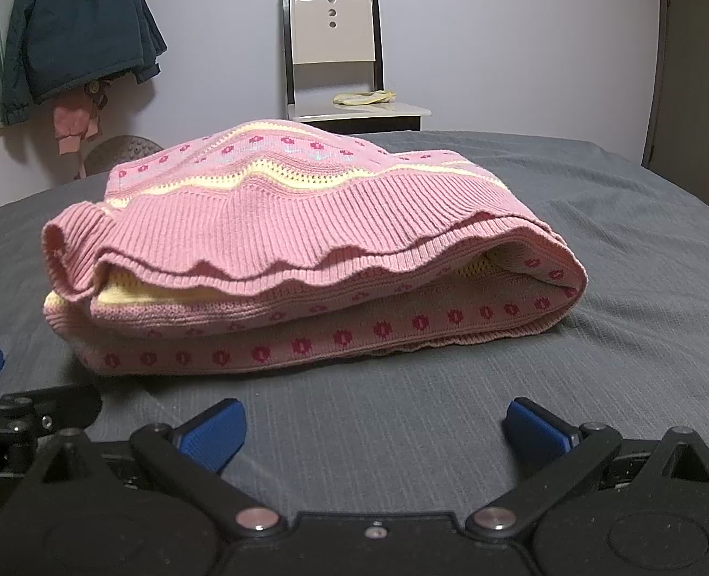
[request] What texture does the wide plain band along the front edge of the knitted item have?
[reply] Ribbed
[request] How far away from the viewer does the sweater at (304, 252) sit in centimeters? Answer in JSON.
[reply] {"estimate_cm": 13.0}
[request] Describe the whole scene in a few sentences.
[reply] A folded pink knit garment with yellow stripes and small red motifs lies on a surface covered in dark grey fabric. A black gripper with blue-padded fingers is open in front of it. Behind are a pale wall, a light-coloured chair with something yellow on its seat, and a dark garment hanging on the left.
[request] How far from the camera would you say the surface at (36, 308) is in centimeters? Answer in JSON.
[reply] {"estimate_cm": 20.4}
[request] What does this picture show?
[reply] It shows an open robotic gripper facing a folded pink knitted garment on a grey cloth-covered surface.
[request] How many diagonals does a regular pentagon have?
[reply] Five
